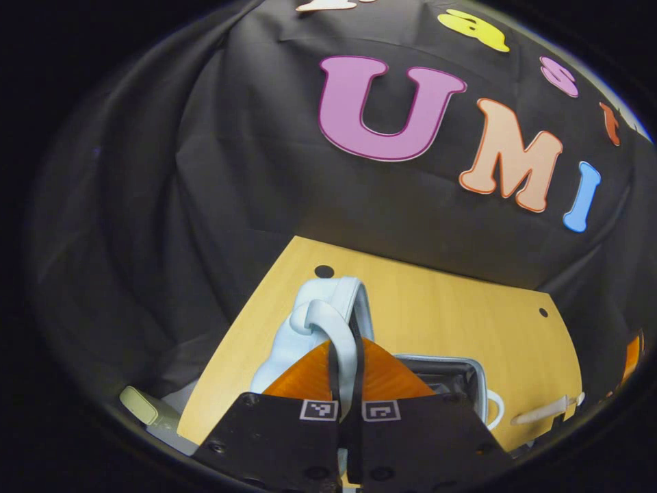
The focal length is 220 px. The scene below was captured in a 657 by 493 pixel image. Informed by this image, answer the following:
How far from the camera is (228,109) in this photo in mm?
442

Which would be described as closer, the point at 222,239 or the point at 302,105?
the point at 302,105

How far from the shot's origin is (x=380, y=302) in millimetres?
522

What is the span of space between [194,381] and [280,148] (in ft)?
3.860

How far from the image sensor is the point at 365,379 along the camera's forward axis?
88 mm

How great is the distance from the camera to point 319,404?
6.5 centimetres

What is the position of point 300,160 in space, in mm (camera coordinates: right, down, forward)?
(-78, -251, 523)

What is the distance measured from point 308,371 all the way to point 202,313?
2.887 feet

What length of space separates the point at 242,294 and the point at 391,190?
0.799 meters

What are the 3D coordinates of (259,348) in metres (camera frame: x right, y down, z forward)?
(-0.143, 0.229, 0.379)

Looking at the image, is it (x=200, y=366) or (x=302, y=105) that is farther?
(x=200, y=366)

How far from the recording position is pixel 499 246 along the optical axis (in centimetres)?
53.7

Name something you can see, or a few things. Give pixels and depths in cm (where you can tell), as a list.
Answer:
- wooden table (462,315): 49.2 cm
- white tube (540,411)
- suitcase lid (298,342)

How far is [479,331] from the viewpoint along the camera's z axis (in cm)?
44.1

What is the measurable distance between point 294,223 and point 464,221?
0.505 metres

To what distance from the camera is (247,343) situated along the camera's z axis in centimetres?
38.5

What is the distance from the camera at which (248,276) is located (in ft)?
2.811

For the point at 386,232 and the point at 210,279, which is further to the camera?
the point at 210,279
